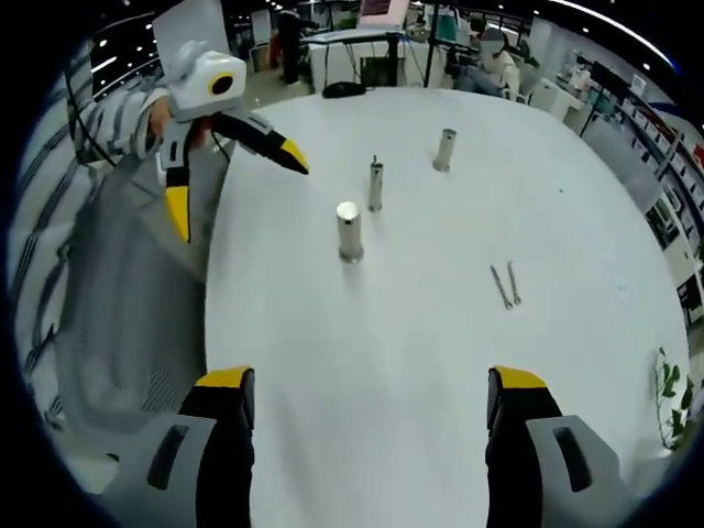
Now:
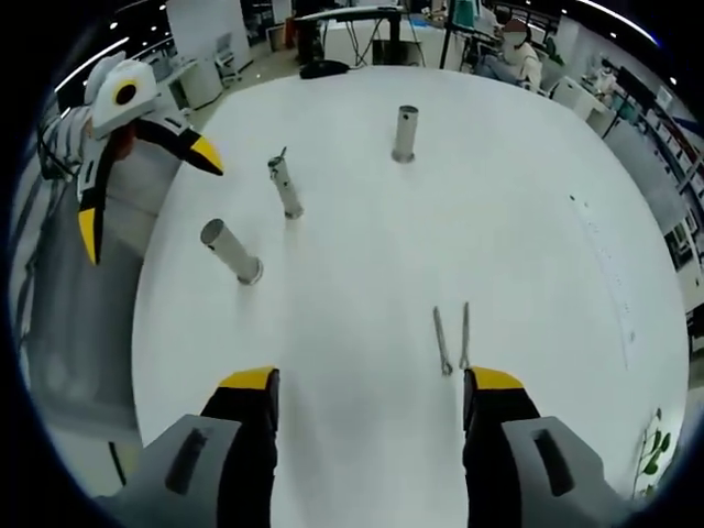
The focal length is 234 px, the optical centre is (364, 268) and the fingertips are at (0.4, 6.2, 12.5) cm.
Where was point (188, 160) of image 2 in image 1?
[273, 158]
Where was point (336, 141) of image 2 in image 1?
[385, 154]
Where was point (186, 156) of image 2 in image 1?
[271, 155]
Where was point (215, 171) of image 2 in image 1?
[301, 170]
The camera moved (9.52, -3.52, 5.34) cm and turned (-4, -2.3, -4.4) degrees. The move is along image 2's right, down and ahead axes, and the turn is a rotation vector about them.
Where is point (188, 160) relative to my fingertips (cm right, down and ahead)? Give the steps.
Match in image 1: (273, 158)
Lens distortion: too large to triangulate
Estimated depth: about 16.7 cm
Right of the camera: about -17.7 cm
Down from the camera: about -11.0 cm
From the fingertips = (right, down, depth) - fingertips = (-17.7, -11.0, 16.7) - (0.4, 6.2, 12.5) = (-18.1, -17.2, 4.2) cm
Between the fingers? no
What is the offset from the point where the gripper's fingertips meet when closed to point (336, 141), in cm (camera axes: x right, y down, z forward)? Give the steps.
Match in image 1: (385, 154)
Lens distortion: too large to triangulate
Estimated depth: about 25.9 cm
Right of the camera: about -3.5 cm
Down from the camera: about -15.9 cm
From the fingertips = (right, down, depth) - fingertips = (-3.5, -15.9, 25.9) - (0.4, 6.2, 12.5) = (-3.9, -22.1, 13.4) cm
Between the fingers? no
